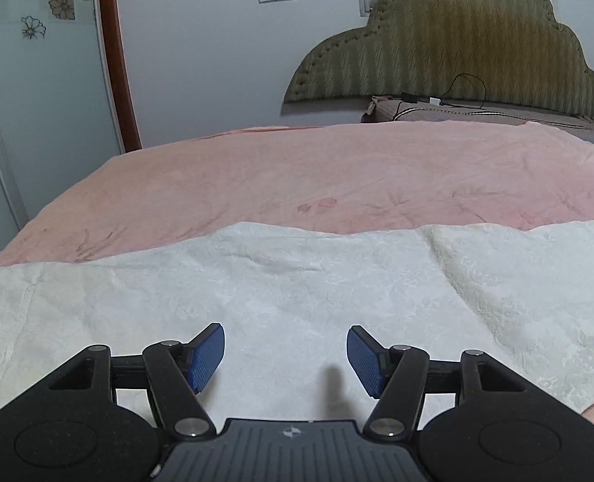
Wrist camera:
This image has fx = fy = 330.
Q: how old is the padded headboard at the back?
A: Can't tell from the photo.
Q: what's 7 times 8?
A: 7 times 8 is 56.
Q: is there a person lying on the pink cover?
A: No, nobody there.
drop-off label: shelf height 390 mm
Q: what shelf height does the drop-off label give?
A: 390 mm
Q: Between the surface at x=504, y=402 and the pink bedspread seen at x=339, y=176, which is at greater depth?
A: The pink bedspread seen at x=339, y=176.
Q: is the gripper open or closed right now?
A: The gripper is open, with its two fingers spread apart.
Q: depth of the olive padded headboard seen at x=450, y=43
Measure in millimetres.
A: 1248 mm.
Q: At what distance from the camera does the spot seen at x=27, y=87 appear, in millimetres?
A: 730 mm.
